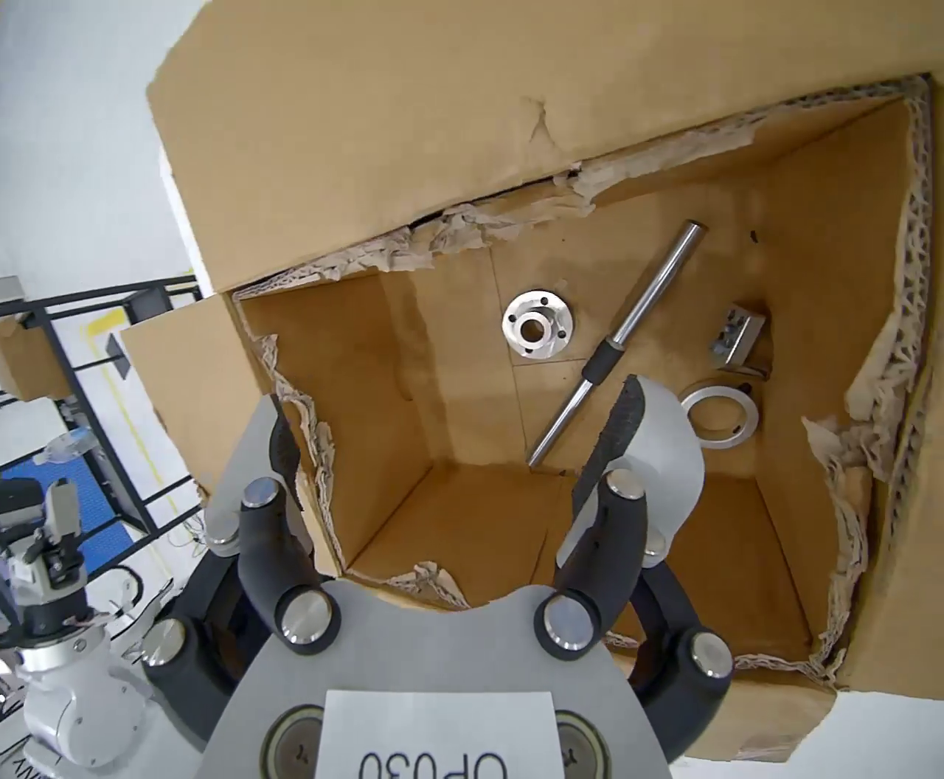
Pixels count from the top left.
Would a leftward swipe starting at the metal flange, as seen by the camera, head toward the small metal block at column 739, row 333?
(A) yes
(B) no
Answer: B
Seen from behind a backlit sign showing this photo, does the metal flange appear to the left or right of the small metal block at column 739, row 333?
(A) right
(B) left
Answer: A
